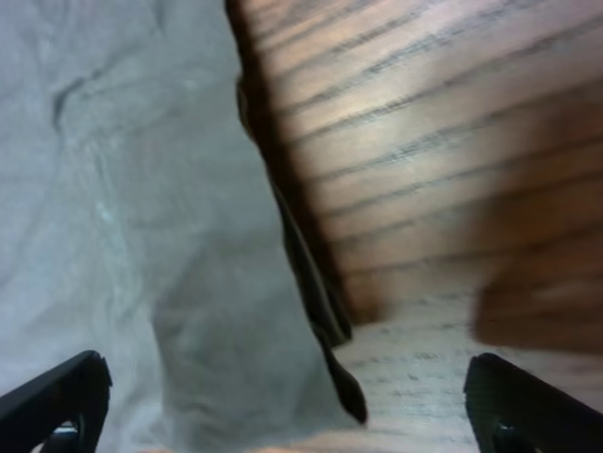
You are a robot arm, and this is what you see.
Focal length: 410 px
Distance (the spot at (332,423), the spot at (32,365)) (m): 0.156
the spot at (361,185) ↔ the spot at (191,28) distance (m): 0.067
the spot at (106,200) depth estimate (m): 0.138
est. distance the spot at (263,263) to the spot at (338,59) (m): 0.058
